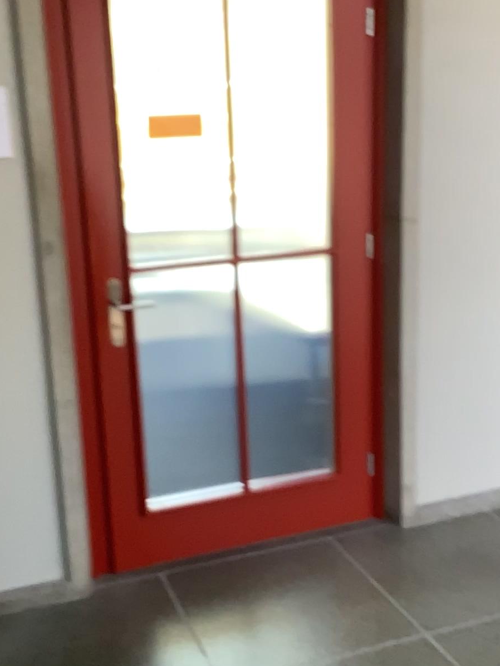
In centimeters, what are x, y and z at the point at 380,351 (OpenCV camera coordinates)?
(50, 7, 347)

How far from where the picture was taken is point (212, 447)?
332 centimetres

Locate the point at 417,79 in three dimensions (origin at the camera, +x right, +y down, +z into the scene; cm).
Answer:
(60, -90, 320)

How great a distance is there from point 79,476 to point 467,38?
207 cm

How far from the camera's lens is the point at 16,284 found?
284cm

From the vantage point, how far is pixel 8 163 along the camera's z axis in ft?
9.04

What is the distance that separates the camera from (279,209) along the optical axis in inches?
126

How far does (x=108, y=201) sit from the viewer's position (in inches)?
115

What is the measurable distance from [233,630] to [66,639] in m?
0.52

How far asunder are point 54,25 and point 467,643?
227 centimetres

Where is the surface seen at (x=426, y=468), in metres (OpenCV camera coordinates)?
(0.70, 0.54, 3.61)

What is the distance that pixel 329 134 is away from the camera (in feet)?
10.6

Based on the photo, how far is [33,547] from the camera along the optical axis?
307 centimetres

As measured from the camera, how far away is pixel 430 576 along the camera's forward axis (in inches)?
124

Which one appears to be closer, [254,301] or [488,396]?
[254,301]

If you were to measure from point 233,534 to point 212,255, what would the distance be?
41.9 inches

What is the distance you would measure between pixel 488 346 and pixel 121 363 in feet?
4.83

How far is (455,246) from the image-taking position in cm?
343

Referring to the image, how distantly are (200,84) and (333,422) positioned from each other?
54.3 inches
